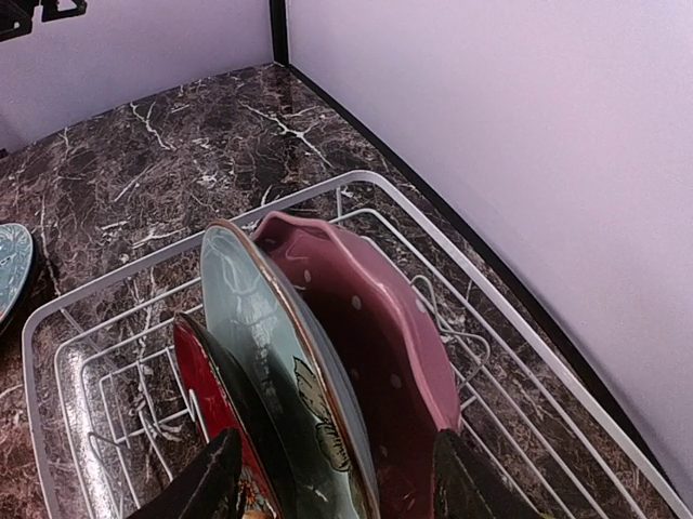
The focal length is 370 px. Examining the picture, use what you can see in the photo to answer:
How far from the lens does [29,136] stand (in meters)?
0.614

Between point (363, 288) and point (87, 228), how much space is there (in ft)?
1.474

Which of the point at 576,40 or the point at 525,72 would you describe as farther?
the point at 525,72

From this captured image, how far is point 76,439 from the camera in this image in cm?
25.4

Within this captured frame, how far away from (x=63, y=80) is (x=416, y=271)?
81.0 cm

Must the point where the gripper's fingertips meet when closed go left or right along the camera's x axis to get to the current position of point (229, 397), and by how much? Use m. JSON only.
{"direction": "left", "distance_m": 0.044}

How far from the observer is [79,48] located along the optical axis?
561 millimetres

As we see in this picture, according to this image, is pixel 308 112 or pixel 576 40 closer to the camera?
pixel 576 40

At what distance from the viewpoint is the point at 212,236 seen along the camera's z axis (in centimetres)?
18.7

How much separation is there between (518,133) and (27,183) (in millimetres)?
767

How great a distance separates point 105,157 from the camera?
53.7 cm

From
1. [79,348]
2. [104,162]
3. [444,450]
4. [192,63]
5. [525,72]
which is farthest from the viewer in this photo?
[192,63]

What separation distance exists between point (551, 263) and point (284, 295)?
329mm

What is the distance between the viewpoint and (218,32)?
702 millimetres

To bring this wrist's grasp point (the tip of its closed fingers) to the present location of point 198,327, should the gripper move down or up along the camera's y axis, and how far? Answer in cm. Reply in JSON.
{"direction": "up", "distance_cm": 2.0}

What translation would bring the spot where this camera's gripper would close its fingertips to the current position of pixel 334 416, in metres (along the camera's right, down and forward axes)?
(-0.001, -0.005, 0.012)

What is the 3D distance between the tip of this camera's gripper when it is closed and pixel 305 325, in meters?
0.039

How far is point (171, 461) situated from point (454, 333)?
0.902ft

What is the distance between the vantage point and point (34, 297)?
0.350 metres

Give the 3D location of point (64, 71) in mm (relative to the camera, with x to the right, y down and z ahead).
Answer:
(-582, -405, 575)

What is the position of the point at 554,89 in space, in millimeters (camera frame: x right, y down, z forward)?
(193, -152, 265)

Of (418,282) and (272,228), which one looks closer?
(272,228)

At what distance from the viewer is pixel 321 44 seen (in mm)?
636

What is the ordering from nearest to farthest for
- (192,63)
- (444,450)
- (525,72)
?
(444,450), (525,72), (192,63)

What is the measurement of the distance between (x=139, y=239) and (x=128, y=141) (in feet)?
0.895

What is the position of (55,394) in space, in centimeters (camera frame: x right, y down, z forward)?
(-27.8, 13.2, 27.9)

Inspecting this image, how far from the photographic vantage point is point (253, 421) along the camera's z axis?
0.143m
